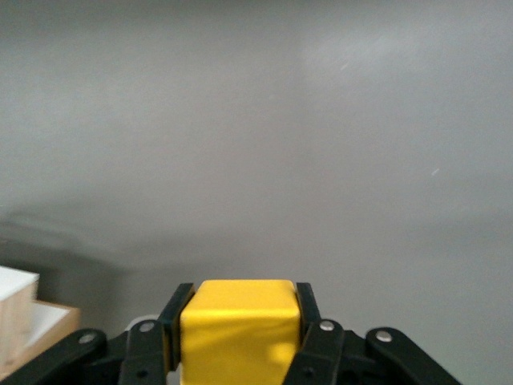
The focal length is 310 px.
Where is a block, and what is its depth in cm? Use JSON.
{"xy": [239, 325], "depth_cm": 12.3}
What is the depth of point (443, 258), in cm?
55.2
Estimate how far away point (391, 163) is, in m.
0.52
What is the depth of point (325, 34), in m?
0.48
